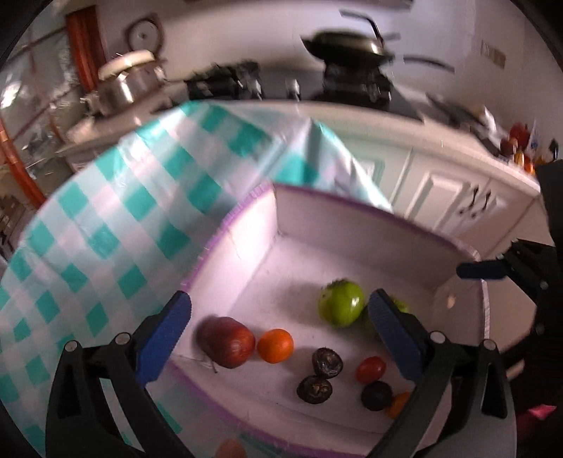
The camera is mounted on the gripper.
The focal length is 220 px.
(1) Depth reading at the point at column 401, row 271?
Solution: 11.4 inches.
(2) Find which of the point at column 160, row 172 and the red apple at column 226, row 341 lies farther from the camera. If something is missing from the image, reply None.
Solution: Probably the point at column 160, row 172.
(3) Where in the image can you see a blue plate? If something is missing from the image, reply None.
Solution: None
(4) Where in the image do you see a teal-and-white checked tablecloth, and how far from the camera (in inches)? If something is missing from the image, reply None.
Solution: column 105, row 226, 12.9 inches
